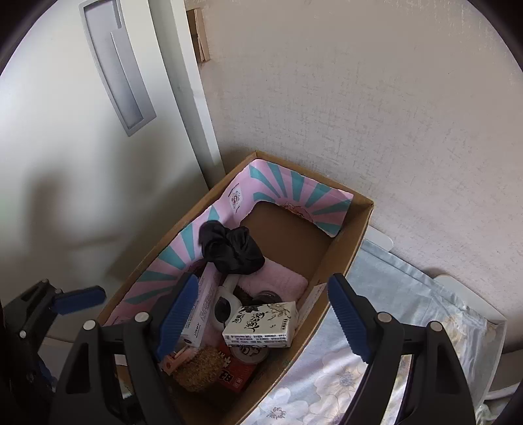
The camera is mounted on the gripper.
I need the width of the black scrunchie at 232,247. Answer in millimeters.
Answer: 56 millimeters
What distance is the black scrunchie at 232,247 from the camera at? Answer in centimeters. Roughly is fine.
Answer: 21 centimeters
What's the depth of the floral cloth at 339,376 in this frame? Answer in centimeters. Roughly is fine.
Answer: 19 centimeters
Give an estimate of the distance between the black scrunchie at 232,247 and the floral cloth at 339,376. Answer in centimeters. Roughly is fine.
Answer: 23 centimeters
